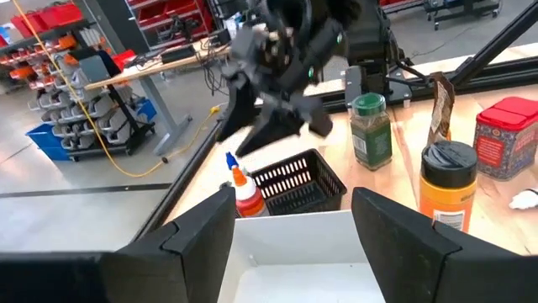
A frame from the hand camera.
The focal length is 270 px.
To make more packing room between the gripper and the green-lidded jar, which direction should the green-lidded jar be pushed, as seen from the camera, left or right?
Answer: Right
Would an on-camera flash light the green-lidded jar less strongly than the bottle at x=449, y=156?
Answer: Yes
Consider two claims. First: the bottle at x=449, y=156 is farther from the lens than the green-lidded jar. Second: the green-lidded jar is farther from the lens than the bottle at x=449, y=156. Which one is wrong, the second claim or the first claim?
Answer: The first claim
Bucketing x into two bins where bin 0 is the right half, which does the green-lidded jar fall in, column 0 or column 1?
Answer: Column 0
